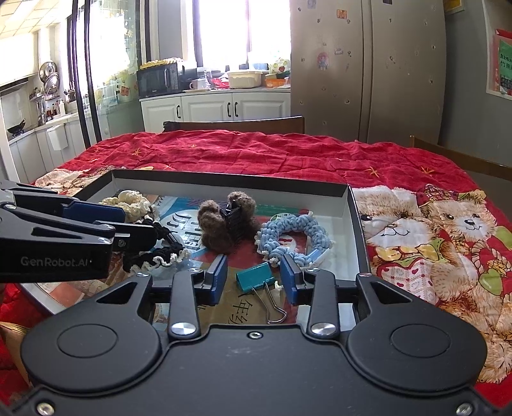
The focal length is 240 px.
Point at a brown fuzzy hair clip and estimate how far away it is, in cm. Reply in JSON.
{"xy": [223, 227], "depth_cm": 18.3}
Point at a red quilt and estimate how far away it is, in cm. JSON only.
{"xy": [454, 210], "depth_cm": 24.1}
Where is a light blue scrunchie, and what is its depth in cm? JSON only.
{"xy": [267, 237], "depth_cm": 19.8}
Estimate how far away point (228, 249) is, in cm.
19.9
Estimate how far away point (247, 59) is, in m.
1.838
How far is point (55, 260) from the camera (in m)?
0.070
